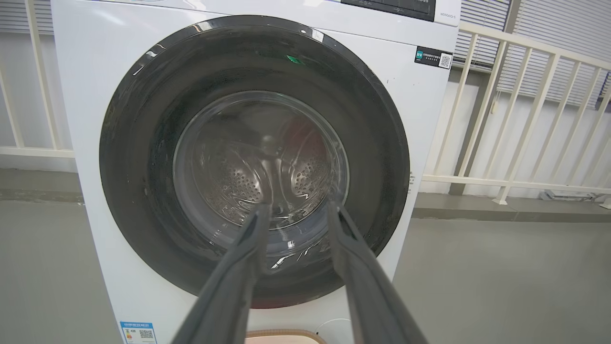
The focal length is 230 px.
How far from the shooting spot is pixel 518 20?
114.7 cm

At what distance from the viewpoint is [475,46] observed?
113.1cm

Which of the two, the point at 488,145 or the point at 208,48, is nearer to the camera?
the point at 208,48

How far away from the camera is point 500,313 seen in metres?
0.72

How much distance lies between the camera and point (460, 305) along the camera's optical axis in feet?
2.45

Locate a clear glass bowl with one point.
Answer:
(260,163)

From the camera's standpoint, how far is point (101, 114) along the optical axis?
12.74 inches

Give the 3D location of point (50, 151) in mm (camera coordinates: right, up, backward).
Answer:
(-1211, 71, -1031)

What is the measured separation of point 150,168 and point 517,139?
1.75 meters

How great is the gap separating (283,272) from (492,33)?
143.1 centimetres

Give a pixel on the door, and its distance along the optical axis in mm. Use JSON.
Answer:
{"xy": [296, 210], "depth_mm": 449}

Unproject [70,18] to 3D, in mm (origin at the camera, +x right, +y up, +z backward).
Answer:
(-312, 197, -283)

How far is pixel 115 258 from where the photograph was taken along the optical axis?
15.63 inches

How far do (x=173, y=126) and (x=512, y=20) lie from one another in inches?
65.94

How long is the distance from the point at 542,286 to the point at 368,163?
42.36 inches

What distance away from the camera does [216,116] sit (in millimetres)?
359

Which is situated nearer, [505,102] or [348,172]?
[348,172]

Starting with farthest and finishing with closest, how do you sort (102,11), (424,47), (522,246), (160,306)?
(522,246) > (160,306) > (424,47) > (102,11)

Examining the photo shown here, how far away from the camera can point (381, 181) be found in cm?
37.6

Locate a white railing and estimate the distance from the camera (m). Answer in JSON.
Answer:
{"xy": [524, 110], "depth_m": 1.251}
